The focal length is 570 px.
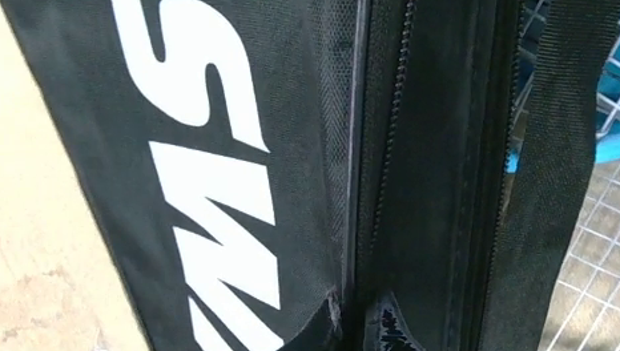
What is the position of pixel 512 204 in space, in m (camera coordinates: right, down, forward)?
(0.060, 0.008, 0.163)

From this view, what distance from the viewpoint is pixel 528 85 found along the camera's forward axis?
0.160 metres

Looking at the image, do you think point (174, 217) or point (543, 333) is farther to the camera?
point (174, 217)

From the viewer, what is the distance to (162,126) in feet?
0.656

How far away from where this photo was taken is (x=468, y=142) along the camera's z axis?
0.453 feet

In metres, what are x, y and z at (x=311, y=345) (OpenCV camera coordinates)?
(0.001, 0.031, 0.103)

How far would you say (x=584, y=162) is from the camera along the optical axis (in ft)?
0.524

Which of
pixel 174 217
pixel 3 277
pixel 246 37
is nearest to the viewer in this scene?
pixel 246 37

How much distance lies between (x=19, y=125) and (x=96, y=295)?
76 millimetres

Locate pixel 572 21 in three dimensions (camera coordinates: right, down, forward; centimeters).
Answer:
(6.9, -4.1, 14.4)

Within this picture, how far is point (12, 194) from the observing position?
0.834 feet

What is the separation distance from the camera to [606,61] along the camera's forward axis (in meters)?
0.153

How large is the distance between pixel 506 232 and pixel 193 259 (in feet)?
0.374

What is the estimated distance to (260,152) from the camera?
174 millimetres

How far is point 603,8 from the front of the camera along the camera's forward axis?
0.142m

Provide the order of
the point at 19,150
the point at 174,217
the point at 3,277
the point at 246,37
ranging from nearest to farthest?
the point at 246,37, the point at 174,217, the point at 19,150, the point at 3,277

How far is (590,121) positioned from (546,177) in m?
0.020

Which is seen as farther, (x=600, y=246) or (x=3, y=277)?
(x=3, y=277)

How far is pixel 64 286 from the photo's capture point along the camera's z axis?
0.261 metres

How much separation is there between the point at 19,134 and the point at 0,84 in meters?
0.020

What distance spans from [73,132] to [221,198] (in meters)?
0.072
